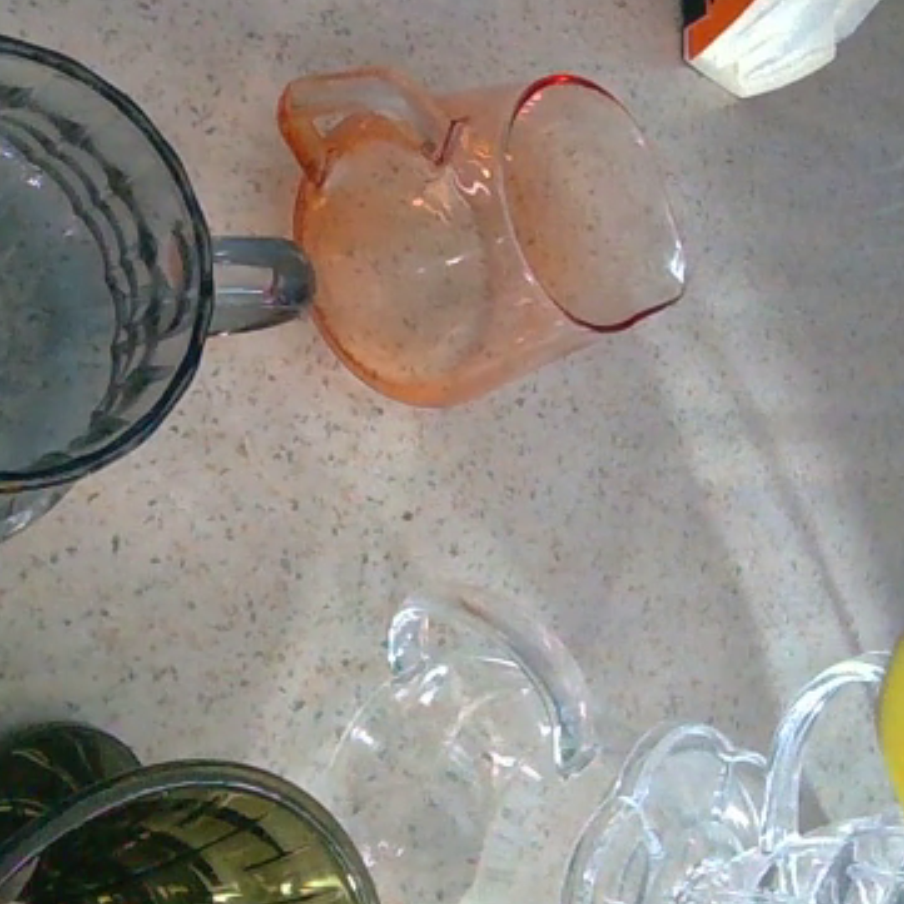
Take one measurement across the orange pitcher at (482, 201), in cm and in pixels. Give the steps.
True size ≈ 8.6 cm
Edges: (465, 91), (510, 378)
Apparent size = √((510 − 465)² + (378 − 91)²) = 291 px
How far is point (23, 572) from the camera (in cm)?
24.6
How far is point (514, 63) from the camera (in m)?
0.401
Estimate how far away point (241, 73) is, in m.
0.312
